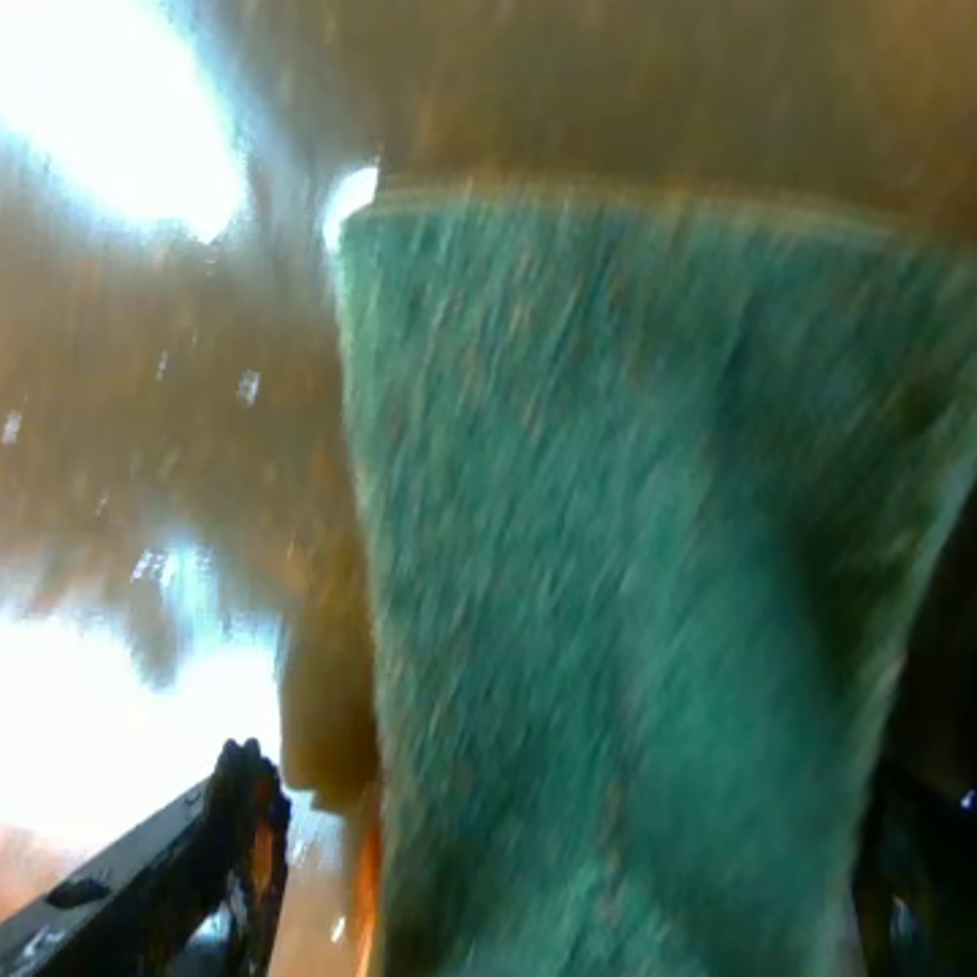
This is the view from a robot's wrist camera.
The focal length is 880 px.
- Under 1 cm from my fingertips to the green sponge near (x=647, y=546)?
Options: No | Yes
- No
